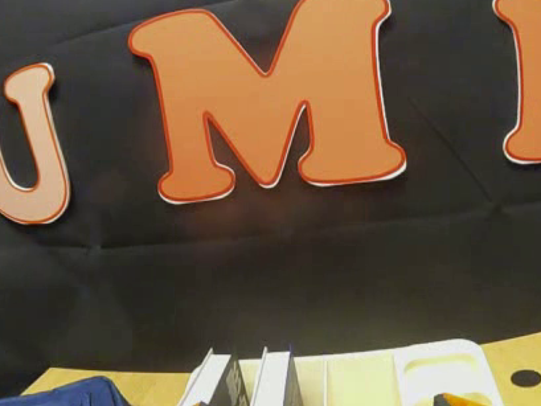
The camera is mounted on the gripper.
The spot at pixel x=62, y=3 sits 52 centimetres from the camera.
Measured from the camera, the spot at pixel x=306, y=195 is 59 centimetres away.
The distance from the camera to the spot at pixel x=232, y=105 is 55 centimetres.
The direct distance between the spot at pixel x=251, y=212 and the spot at pixel x=517, y=9 works out to 52 centimetres.
Weighing the spot at pixel x=251, y=212 against the spot at pixel x=382, y=72 for camera distance, the nearer is the spot at pixel x=382, y=72.
